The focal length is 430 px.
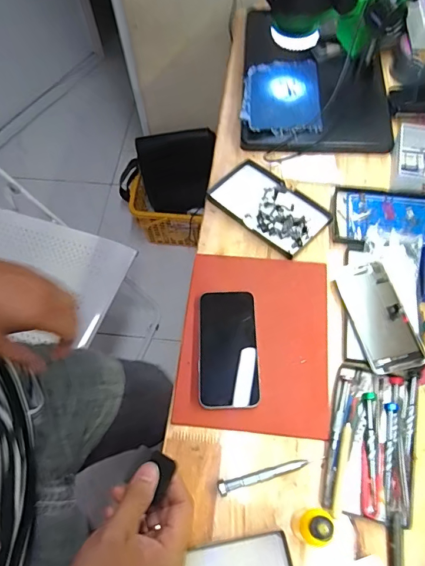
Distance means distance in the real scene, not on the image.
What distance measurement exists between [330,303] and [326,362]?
0.087m

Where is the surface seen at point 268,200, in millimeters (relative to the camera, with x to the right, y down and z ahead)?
(89, -131, 684)

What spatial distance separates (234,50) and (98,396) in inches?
28.39

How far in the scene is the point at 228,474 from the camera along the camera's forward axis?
505 millimetres

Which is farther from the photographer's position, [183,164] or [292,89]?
[183,164]

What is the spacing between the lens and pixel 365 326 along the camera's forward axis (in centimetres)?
58.1

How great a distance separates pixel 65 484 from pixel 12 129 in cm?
171.3

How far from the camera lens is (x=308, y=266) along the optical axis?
627 mm

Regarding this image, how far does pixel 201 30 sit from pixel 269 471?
3.487 feet

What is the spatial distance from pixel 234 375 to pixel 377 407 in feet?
0.603

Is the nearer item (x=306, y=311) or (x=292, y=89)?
(x=306, y=311)

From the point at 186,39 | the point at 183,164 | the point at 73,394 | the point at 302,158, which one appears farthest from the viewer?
the point at 183,164

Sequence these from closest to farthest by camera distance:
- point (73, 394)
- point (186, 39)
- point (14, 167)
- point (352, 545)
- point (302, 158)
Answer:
1. point (352, 545)
2. point (73, 394)
3. point (302, 158)
4. point (186, 39)
5. point (14, 167)

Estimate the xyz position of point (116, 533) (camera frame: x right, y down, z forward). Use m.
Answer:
(-0.073, 0.189, 0.318)

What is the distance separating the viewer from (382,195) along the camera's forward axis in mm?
683

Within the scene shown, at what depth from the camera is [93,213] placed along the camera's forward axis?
1657mm

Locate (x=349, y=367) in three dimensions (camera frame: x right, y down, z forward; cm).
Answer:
(18.0, 11.1, 55.8)

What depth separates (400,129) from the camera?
723 millimetres

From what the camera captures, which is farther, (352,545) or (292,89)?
(292,89)

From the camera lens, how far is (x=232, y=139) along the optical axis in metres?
0.743

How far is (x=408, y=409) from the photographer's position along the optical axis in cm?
52.0

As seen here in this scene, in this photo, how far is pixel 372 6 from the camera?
65.7 cm

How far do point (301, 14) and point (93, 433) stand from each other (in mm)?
670
